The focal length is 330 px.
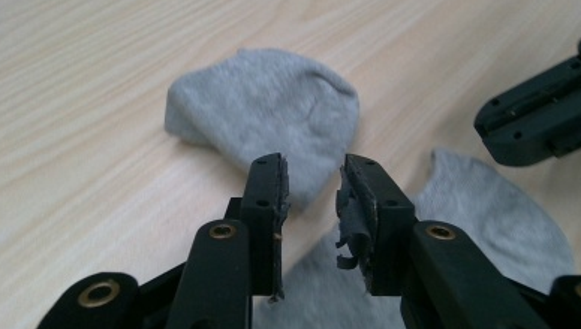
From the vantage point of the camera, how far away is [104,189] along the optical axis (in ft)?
0.487

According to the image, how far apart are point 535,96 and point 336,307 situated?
11.4cm

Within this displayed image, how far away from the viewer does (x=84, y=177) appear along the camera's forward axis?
0.151m

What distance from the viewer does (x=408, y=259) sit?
0.245 feet

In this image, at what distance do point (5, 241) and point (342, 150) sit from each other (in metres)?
0.150

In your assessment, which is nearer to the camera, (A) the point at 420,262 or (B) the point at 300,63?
(A) the point at 420,262

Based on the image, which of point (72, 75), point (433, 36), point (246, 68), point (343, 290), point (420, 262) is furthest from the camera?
point (433, 36)

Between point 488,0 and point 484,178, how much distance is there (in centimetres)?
16.6

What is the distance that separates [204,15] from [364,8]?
0.112m

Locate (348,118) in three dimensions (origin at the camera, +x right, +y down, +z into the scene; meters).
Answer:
(0.027, -0.022, 0.156)

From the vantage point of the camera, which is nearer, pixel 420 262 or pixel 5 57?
pixel 420 262

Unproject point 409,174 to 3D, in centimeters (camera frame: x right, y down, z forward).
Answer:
(5.9, 0.5, 16.1)

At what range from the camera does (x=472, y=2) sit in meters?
0.241

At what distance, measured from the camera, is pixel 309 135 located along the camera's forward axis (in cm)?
15.4

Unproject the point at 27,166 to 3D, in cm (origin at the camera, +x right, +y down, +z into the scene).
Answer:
(-12.6, 0.1, 15.3)

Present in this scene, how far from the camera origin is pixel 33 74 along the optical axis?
0.603ft

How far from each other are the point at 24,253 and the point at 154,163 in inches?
2.48

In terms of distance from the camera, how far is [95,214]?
142 millimetres

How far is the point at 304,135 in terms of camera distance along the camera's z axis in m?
0.154

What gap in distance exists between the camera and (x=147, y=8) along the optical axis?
0.722ft

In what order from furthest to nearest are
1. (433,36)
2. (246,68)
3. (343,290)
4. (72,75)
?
(433,36) → (72,75) → (246,68) → (343,290)

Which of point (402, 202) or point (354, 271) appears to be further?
point (354, 271)

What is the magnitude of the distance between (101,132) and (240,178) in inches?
3.07
